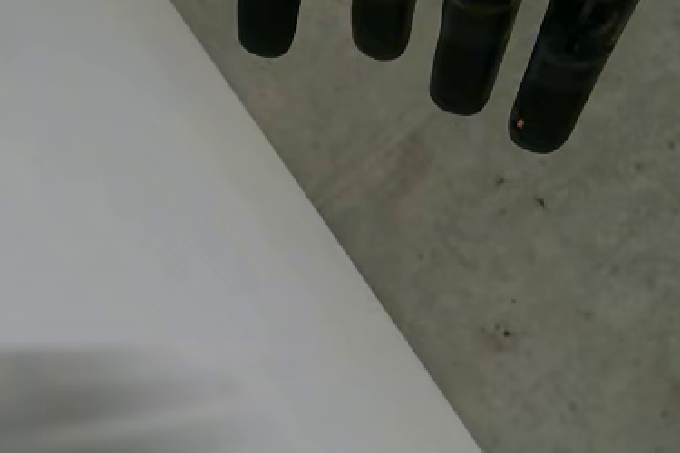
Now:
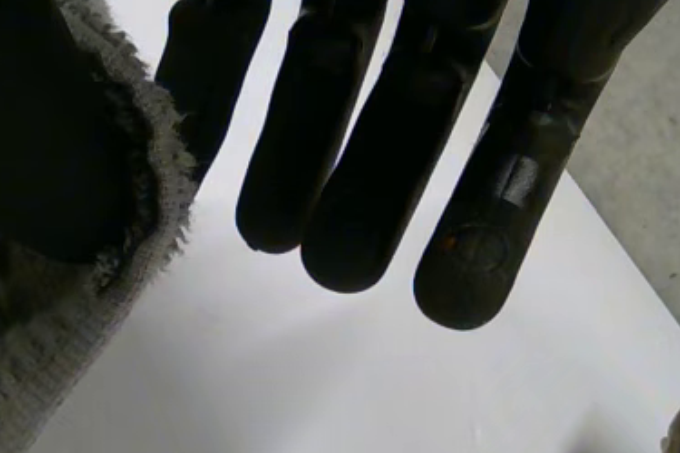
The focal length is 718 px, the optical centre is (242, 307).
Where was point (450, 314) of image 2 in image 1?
on the gripper
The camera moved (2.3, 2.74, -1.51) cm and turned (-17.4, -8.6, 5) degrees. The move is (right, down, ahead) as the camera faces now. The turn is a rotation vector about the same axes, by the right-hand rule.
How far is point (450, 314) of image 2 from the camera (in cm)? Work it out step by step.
Same point in image 1: it moves with the camera, so can't triangulate
Depth ~ 11.4 cm
